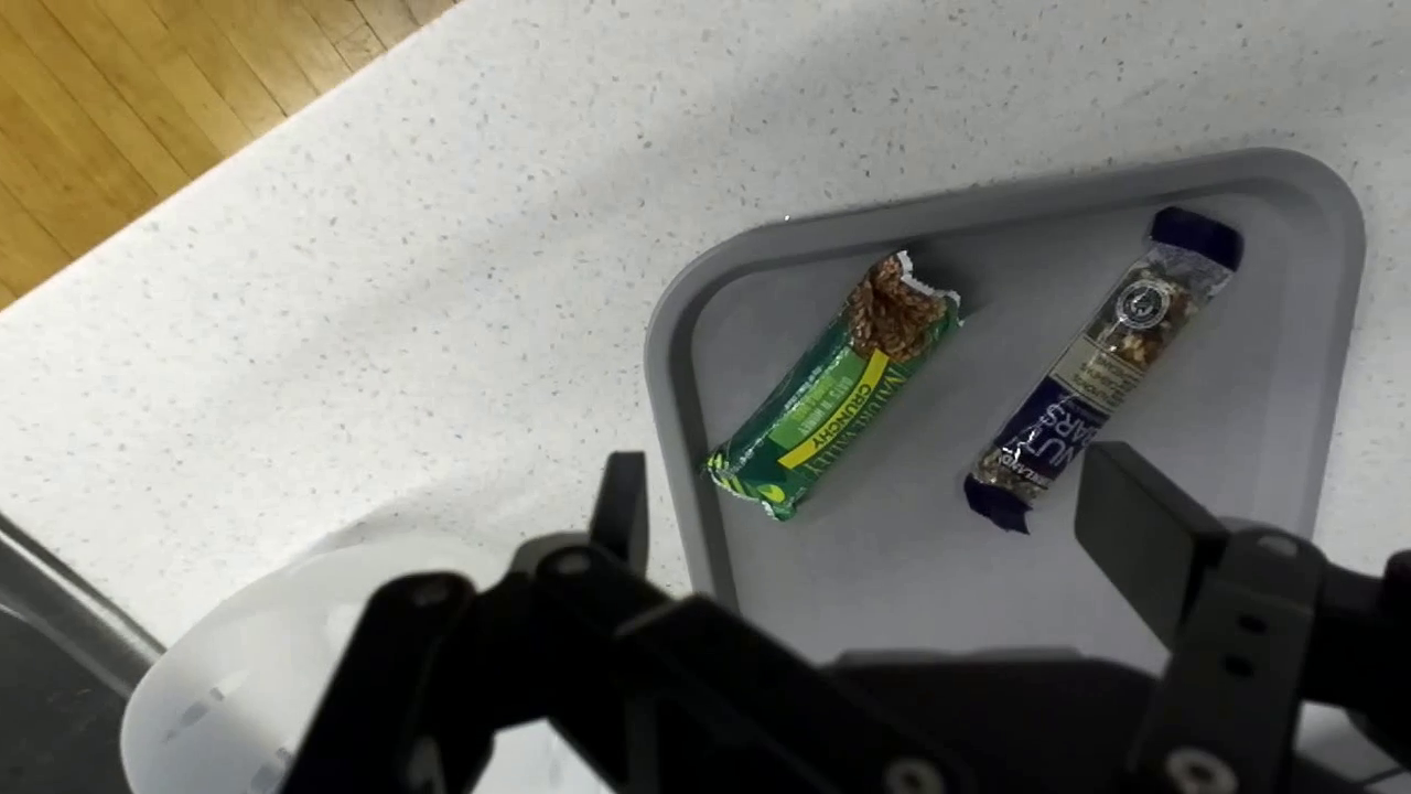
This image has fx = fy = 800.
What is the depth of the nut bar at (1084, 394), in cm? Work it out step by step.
Physical size ~ 16.0 cm
Opposite edges: (993, 521), (1211, 220)
Apparent size = sqrt((1211 - 993)**2 + (521 - 220)**2) = 372 px
Depth = focal length * physical size / apparent size = 800 * 16.0 / 372 = 34.4 cm
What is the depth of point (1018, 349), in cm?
36.5
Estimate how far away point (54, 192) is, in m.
1.189
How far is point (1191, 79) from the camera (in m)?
0.320
